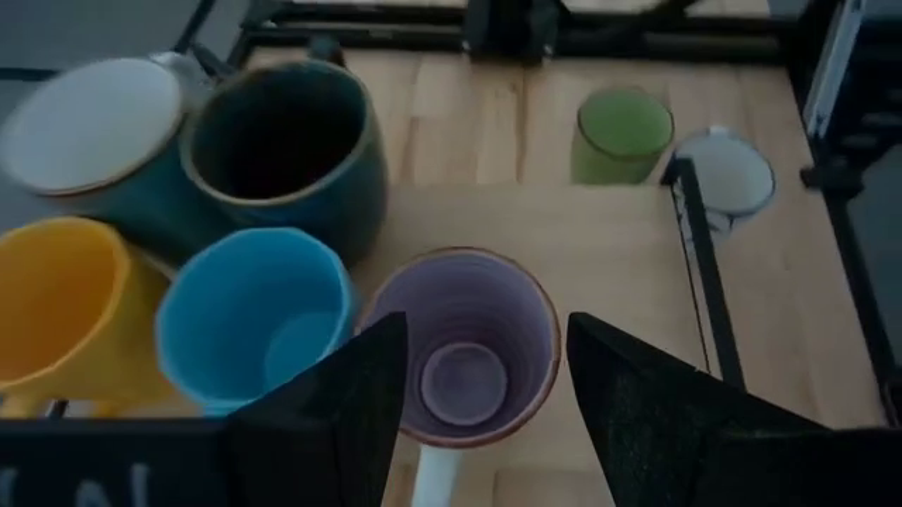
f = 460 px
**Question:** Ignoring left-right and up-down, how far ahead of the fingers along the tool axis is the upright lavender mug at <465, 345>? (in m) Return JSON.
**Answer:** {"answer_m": 0.13}

